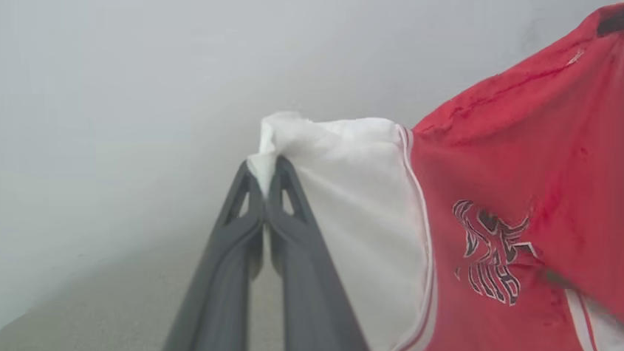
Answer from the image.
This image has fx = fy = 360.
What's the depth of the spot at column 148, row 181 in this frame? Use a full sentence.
The camera sees the spot at column 148, row 181 at a depth of 0.607 m.
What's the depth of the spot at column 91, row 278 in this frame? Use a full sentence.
The camera sees the spot at column 91, row 278 at a depth of 0.645 m.
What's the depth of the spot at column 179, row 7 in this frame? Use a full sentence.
The camera sees the spot at column 179, row 7 at a depth of 0.502 m.
